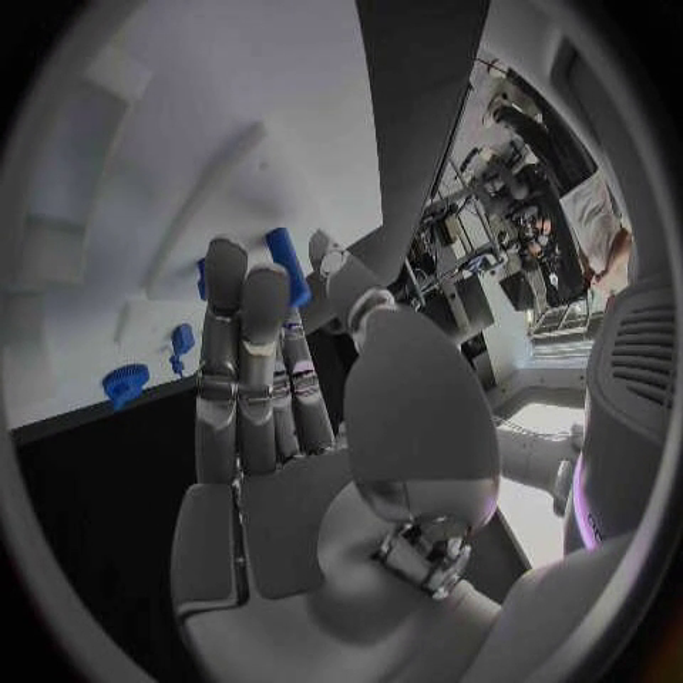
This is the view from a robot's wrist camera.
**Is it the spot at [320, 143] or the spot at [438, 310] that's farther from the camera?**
the spot at [438, 310]

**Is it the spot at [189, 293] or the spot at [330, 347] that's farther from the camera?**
the spot at [330, 347]

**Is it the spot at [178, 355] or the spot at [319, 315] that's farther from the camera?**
the spot at [319, 315]

